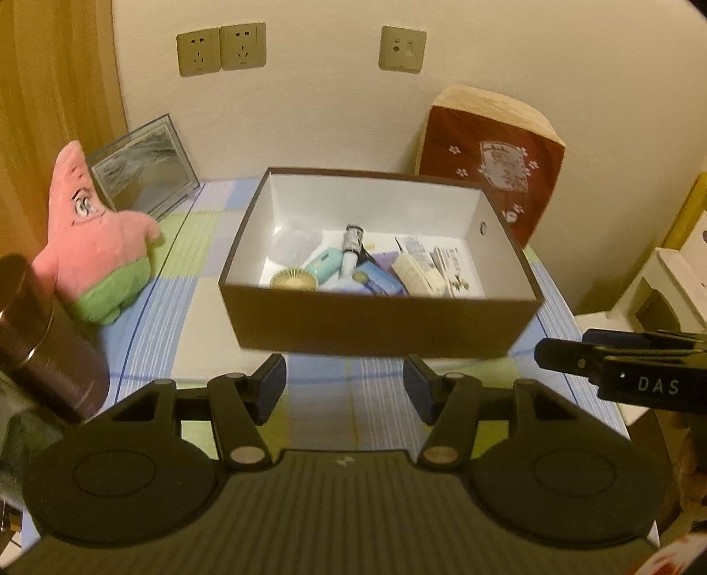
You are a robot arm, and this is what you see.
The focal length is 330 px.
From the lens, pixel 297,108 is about 0.575 meters away.
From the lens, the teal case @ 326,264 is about 0.453 meters away.
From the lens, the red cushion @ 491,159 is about 0.462 meters away.
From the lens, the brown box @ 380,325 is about 0.336 meters away.
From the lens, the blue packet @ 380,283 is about 0.419 meters away.
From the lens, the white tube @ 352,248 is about 0.467 meters away.
